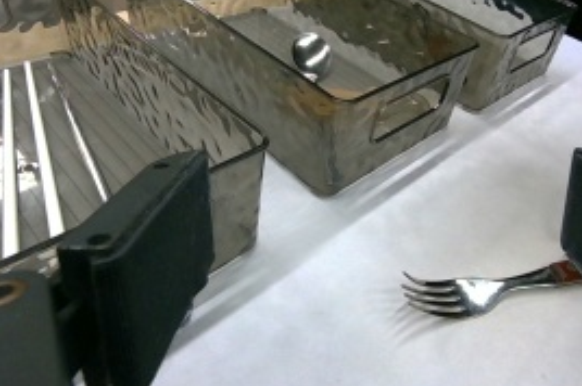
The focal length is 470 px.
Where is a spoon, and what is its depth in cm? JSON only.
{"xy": [311, 50], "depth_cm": 41.0}
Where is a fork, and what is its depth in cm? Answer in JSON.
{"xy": [459, 298], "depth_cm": 26.0}
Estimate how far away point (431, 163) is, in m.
0.35
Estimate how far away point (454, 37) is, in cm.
36.4
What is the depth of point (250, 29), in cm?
47.3
